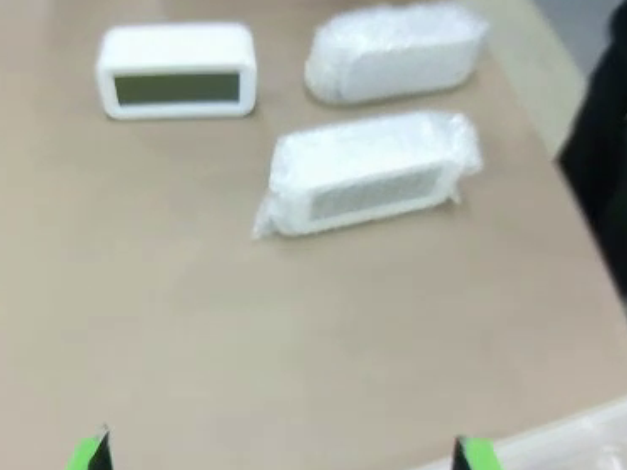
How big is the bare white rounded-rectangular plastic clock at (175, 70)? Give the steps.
Actual span ≈ 13.3 cm
Endpoints: (96, 72), (255, 69)
Span in the image = √((255 − 96)² + (72 − 69)²) = 159 px
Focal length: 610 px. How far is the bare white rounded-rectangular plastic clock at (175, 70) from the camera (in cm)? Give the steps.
Depth = focal length × actual span ÷ span in the image = 610 × 13.3 ÷ 159 = 51.0 cm
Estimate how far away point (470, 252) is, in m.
0.494
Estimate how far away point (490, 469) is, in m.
0.116
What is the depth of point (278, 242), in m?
0.491
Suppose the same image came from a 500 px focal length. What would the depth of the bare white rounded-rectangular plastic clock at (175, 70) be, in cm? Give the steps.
Depth = focal length × actual span ÷ span in the image = 500 × 13.3 ÷ 159 = 41.8 cm
